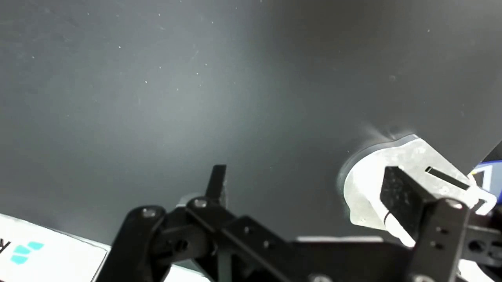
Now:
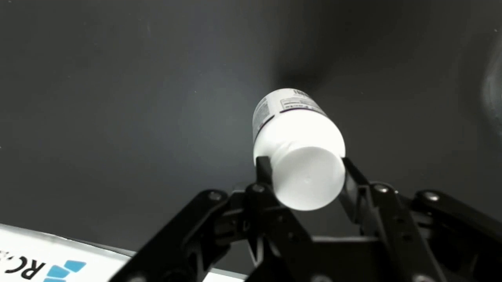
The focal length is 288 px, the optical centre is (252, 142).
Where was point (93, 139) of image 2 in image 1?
[74, 157]
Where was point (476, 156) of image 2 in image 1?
[326, 211]
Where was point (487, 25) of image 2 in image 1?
[342, 145]
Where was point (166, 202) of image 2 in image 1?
[121, 207]
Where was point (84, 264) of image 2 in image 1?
[43, 244]
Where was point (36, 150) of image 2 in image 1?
[22, 156]
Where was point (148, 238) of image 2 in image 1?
[100, 230]
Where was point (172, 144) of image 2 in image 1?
[135, 171]
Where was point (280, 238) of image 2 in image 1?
on the gripper
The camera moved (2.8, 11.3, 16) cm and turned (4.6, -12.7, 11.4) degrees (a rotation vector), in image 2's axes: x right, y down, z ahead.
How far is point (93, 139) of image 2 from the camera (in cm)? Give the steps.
Same point in image 1: (74, 157)
Lens distortion: small
With the camera's turn undone = (74, 157) rotated by (-4.6, 12.7, -11.4) degrees = (159, 204)
Disparity in x = 159 − 93 = 66 px
Pixels from centre = 159 − 252 = -93 px
Depth = (focal length × move right − pixels from centre × move ahead) ÷ disparity = (288 × 2.8 − (-93) × 16) ÷ 66 = (806.4 − (-1488)) ÷ 66 = 2294.4 ÷ 66 = 34.8 cm
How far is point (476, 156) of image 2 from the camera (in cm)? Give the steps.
Same point in image 1: (326, 211)
Lens distortion: small
With the camera's turn undone = (326, 211) rotated by (-4.6, 12.7, -11.4) degrees = (418, 219)
Disparity in y = 219 − 156 = 63 px
Pixels from centre = 219 − 142 = 77 px
Depth = (focal length × move down − pixels from centre × move ahead) ÷ disparity = (288 × 11.3 − 77 × 16) ÷ 63 = (3254.4 − 1232) ÷ 63 = 2022.4 ÷ 63 = 32.1 cm
